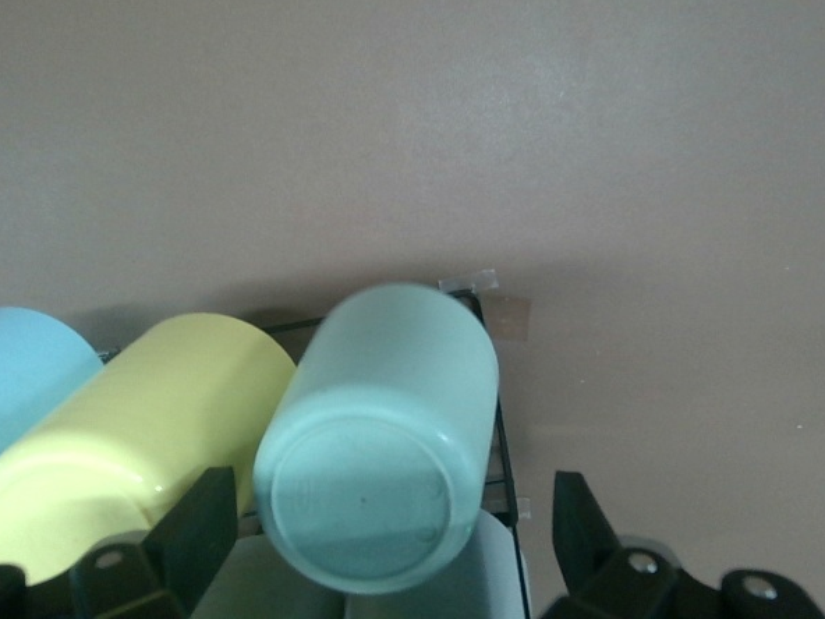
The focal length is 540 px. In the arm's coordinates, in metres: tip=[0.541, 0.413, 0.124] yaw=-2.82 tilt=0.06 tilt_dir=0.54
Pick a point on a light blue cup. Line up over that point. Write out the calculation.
Light blue cup: pixel (27, 365)
Spot straight below the gripper: (399, 482)
Offset right in the image ≈ -0.131 m
Offset up in the image ≈ 0.031 m
Image right, in the arm's axes = (cos(yaw), sin(yaw)) = (cos(-2.82), sin(-2.82)) = (-0.949, -0.316)
Image up, in the arm's axes = (-sin(yaw), cos(yaw)) = (0.316, -0.949)
Move = offset right · image right + offset up · image up = -0.131 · (-0.949, -0.316) + 0.031 · (0.316, -0.949) = (0.134, 0.012) m
New position = tip + move = (0.541, 0.413) + (0.134, 0.012) = (0.675, 0.425) m
Length of the move = √(0.134² + 0.012²) = 0.135 m
Lined up already (within 0.02 m)? 0.135 ≥ 0.02, so no
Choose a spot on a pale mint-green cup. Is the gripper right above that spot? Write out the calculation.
Pale mint-green cup: pixel (383, 425)
Spot straight below the gripper: (399, 482)
Offset right in the image ≈ -0.001 m
Offset up in the image ≈ 0.027 m
Image right, in the arm's axes = (cos(yaw), sin(yaw)) = (cos(-2.82), sin(-2.82)) = (-0.949, -0.316)
Image up, in the arm's axes = (-sin(yaw), cos(yaw)) = (0.316, -0.949)
Move = offset right · image right + offset up · image up = -0.001 · (-0.949, -0.316) + 0.027 · (0.316, -0.949) = (0.009, -0.025) m
New position = tip + move = (0.541, 0.413) + (0.009, -0.025) = (0.550, 0.388) m
Length of the move = √(0.009² + (-0.025)²) = 0.027 m
Lined up (within 0.02 m)? 0.027 ≥ 0.02, so no
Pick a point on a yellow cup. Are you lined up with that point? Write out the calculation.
Yellow cup: pixel (141, 431)
Spot straight below the gripper: (399, 482)
Offset right in the image ≈ -0.068 m
Offset up in the image ≈ 0.024 m
Image right, in the arm's axes = (cos(yaw), sin(yaw)) = (cos(-2.82), sin(-2.82)) = (-0.949, -0.316)
Image up, in the arm's axes = (-sin(yaw), cos(yaw)) = (0.316, -0.949)
Move = offset right · image right + offset up · image up = -0.068 · (-0.949, -0.316) + 0.024 · (0.316, -0.949) = (0.072, -0.001) m
New position = tip + move = (0.541, 0.413) + (0.072, -0.001) = (0.613, 0.412) m
Length of the move = √(0.072² + (-0.001)²) = 0.072 m
Lined up (within 0.02 m)? 0.072 ≥ 0.02, so no
